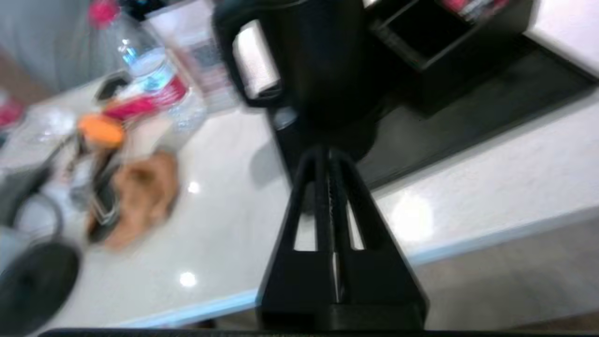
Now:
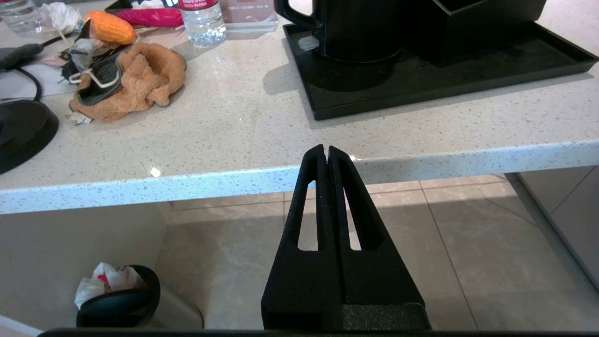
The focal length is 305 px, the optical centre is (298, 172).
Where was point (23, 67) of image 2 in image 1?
[40, 188]
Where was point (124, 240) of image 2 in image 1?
hidden
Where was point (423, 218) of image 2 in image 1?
hidden
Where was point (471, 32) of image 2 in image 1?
[454, 71]
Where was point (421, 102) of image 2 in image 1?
[411, 172]
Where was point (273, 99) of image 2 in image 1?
[262, 194]
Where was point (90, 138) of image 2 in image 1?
[109, 269]
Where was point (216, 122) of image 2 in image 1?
[214, 234]
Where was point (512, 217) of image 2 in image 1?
hidden
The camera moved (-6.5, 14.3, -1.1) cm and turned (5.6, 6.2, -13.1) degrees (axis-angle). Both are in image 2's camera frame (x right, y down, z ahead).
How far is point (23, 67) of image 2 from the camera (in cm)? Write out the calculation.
In image 1: (40, 188)
Lens distortion: small
Without the rotation = (40, 188) rotated by (-5.6, -6.2, 13.1) degrees = (-22, 152)
Shift in y = 152 - 67 = 85 px
Pixels from centre = 152 - 172 = -20 px
Depth = (focal length * move down - pixels from centre * move ahead) / shift = (305 * 14.3 - (-20) * (-1.1)) / 85 = (4361.5 - 22) / 85 = 4339.5 / 85 = 51.1 cm
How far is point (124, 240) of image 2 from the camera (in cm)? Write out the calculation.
In image 1: hidden, so can't triangulate
Depth by eye ~ 100.1 cm
